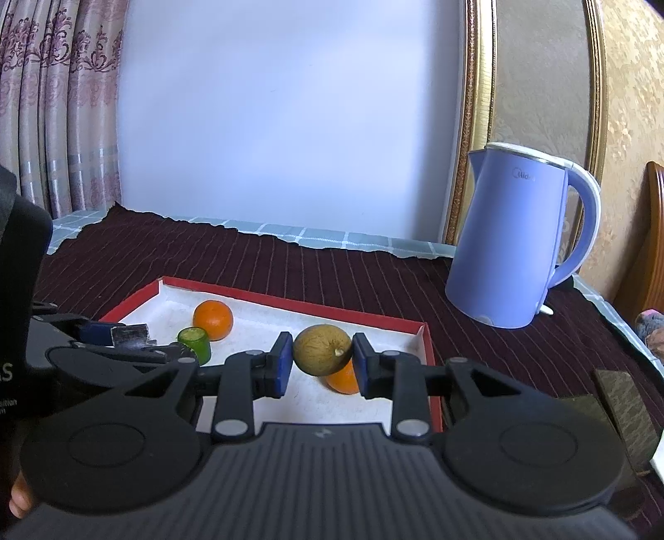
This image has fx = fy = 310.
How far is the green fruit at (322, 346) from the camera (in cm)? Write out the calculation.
Physical size: about 2.3 cm
Edge pixels: (322, 324), (322, 376)
Size in the image = 376 - 324 = 52 px
Depth = focal length * physical size / size in the image = 310 * 2.3 / 52 = 13.7 cm
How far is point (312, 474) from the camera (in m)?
0.04
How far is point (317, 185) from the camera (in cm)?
86.4
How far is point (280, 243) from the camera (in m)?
0.56
